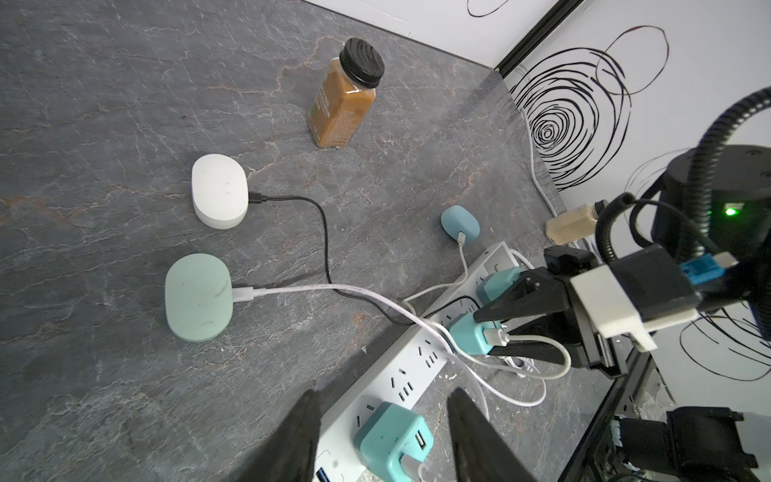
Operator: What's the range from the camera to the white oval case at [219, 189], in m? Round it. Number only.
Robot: 0.22
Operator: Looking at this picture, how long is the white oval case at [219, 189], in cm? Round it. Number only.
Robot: 6
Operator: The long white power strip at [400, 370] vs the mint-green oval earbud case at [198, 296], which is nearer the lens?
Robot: mint-green oval earbud case
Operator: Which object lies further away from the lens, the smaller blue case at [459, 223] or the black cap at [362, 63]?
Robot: smaller blue case
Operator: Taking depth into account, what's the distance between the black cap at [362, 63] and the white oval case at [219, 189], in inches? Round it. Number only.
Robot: 7
